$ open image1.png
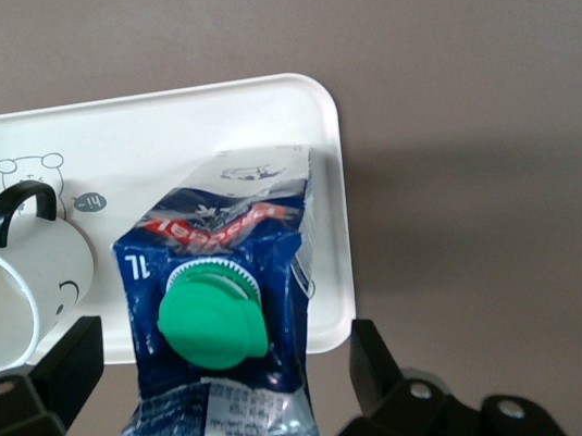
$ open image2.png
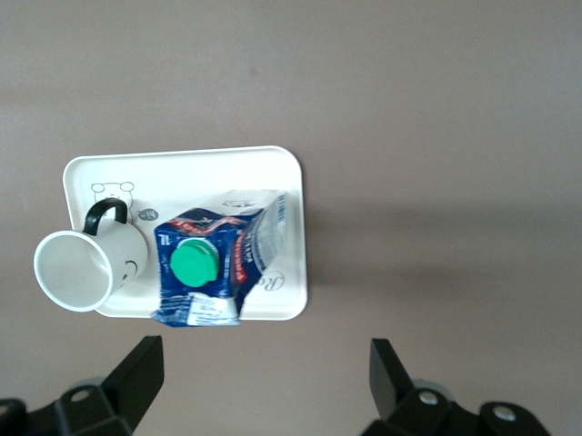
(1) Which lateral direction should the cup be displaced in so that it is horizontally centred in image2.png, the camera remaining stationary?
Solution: Right.
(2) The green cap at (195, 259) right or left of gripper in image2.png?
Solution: Left.
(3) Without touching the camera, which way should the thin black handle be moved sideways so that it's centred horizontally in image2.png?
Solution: Right.
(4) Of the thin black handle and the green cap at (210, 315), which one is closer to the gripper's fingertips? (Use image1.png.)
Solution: The green cap.
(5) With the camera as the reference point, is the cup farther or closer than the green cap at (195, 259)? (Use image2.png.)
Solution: Farther.
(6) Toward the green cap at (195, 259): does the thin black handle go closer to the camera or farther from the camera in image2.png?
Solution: Closer.
